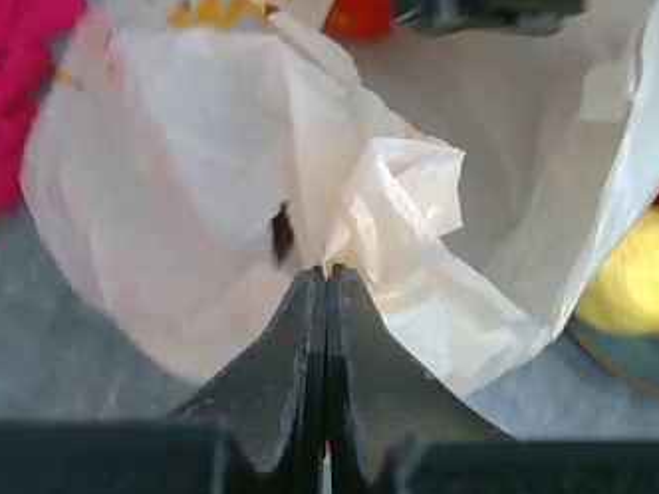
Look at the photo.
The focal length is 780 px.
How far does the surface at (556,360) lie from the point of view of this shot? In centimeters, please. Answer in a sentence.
The camera sees the surface at (556,360) at a depth of 47.0 centimeters.
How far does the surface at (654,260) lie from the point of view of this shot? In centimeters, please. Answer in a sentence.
The camera sees the surface at (654,260) at a depth of 40.1 centimeters.
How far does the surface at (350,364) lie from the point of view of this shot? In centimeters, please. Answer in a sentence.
The camera sees the surface at (350,364) at a depth of 9.9 centimeters.
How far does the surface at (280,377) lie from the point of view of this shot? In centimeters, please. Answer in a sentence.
The camera sees the surface at (280,377) at a depth of 9.4 centimeters.
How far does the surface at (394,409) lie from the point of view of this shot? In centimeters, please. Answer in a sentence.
The camera sees the surface at (394,409) at a depth of 8.5 centimeters.
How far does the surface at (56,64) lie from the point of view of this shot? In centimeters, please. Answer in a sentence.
The camera sees the surface at (56,64) at a depth of 47.4 centimeters.
